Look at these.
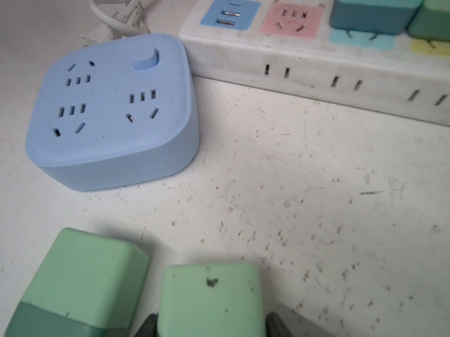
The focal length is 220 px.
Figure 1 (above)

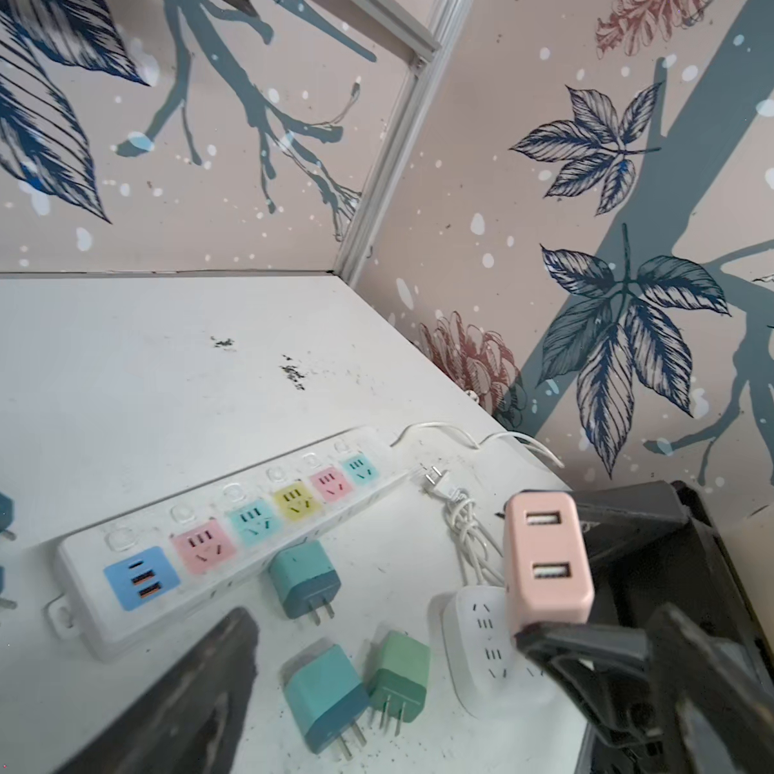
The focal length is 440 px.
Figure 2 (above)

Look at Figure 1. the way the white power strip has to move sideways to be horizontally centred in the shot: left.
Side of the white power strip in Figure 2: left.
